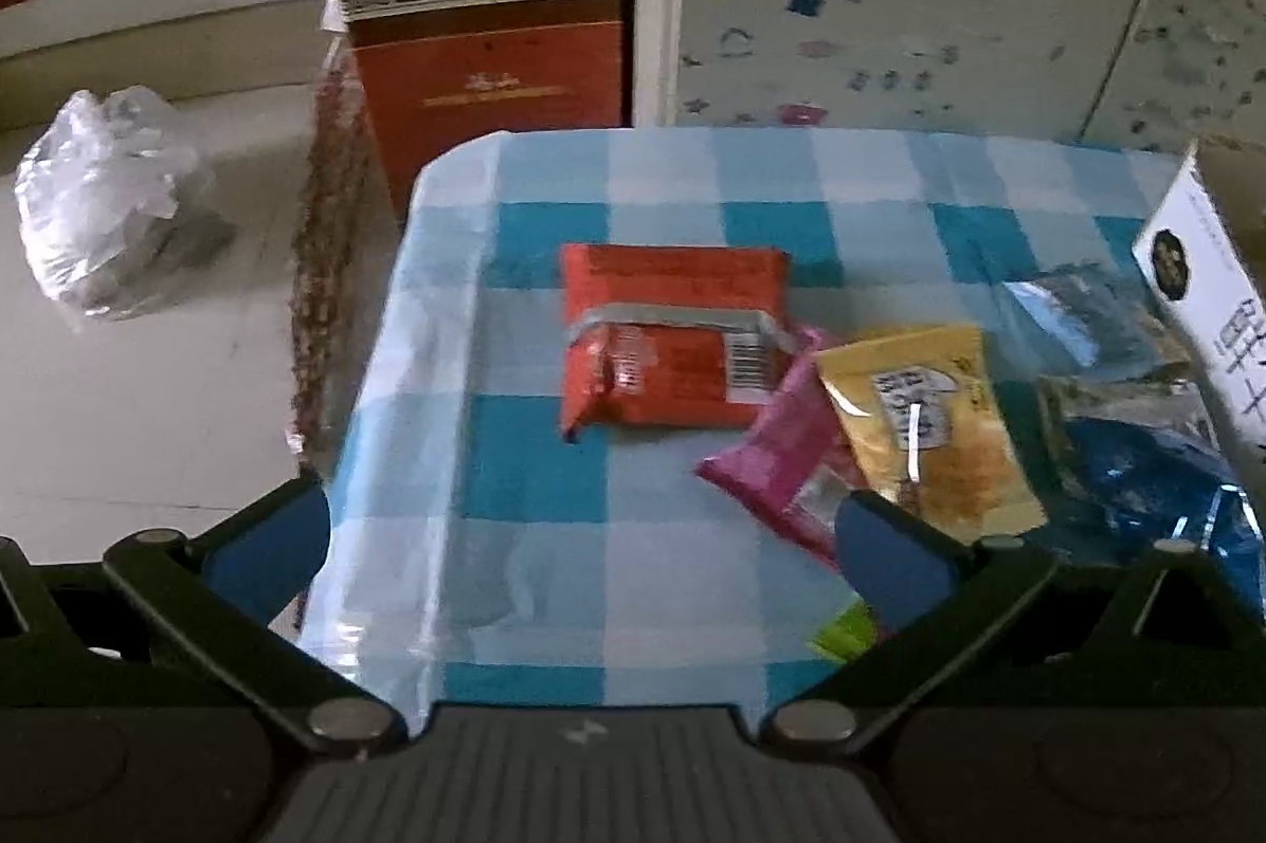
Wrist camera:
the red snack packet at pixel (x=674, y=333) width (real): 9 centimetres
the red snack packet at pixel (x=674, y=333) range from camera: 30 centimetres
the plastic bag at pixel (x=110, y=190) z distance from camera: 62 centimetres
